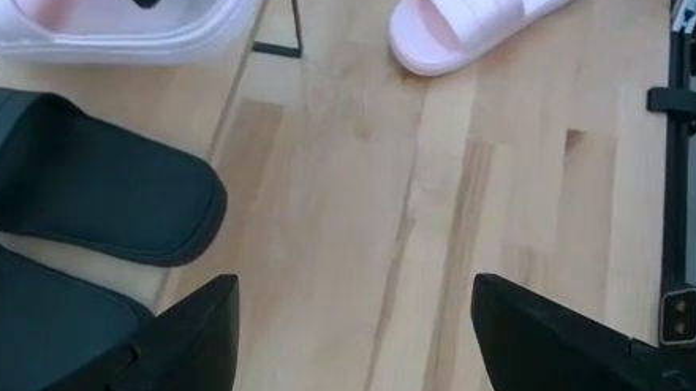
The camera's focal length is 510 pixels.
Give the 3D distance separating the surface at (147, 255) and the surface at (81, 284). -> In the real scene, the surface at (147, 255) and the surface at (81, 284) are separated by 0.042m, point to point.
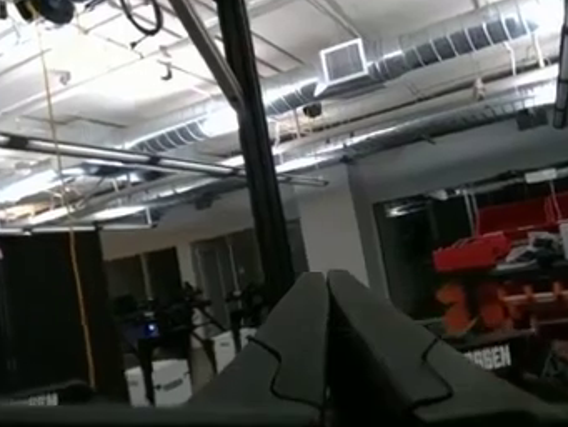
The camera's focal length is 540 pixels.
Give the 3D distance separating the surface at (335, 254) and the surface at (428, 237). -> In the real scene, the surface at (335, 254) and the surface at (428, 237) are separated by 0.898m, point to point.
